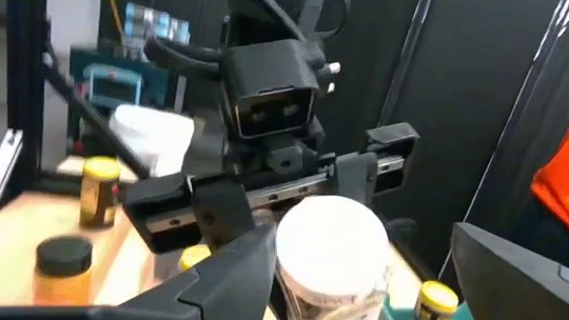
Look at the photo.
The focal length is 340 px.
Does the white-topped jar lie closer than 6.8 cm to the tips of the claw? Yes.
